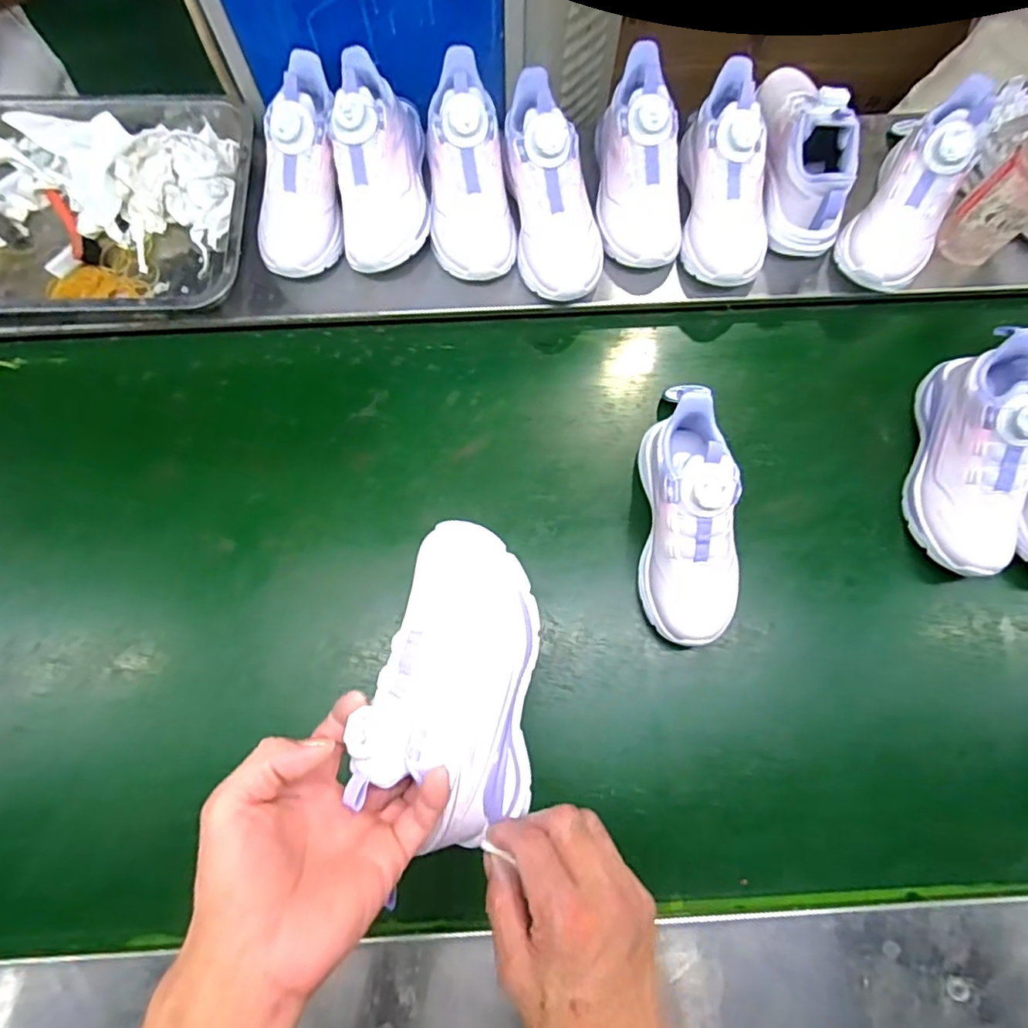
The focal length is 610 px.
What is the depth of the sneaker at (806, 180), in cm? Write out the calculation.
Edges: (796, 68), (806, 258)
True size across the line of sight ≈ 18.8 cm
Size in the image = √((806 - 796)² + (258 - 68)²) = 190 px
Distance from the camera = focal length · true size / size in the image = 610 · 18.8 / 190 = 60.4 cm
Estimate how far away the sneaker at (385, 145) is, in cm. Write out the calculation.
Edges: (361, 46), (389, 270)
True size across the line of sight ≈ 22.6 cm
Size in the image = √((389 - 361)² + (270 - 46)²) = 226 px
Distance from the camera = focal length · true size / size in the image = 610 · 22.6 / 226 = 61.0 cm
